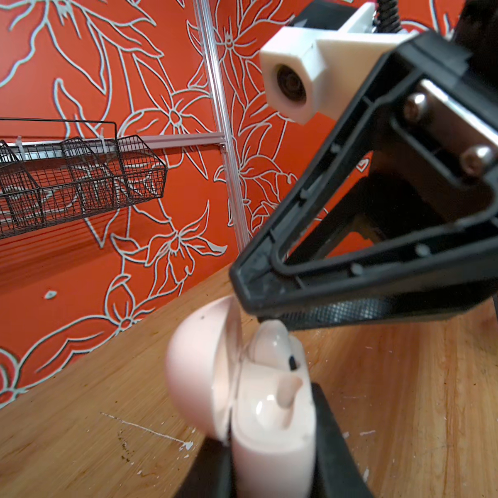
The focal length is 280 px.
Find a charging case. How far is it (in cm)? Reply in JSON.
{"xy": [245, 401], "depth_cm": 7.0}
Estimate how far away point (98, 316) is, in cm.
62.3
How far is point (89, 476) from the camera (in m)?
0.333
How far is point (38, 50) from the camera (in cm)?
51.0
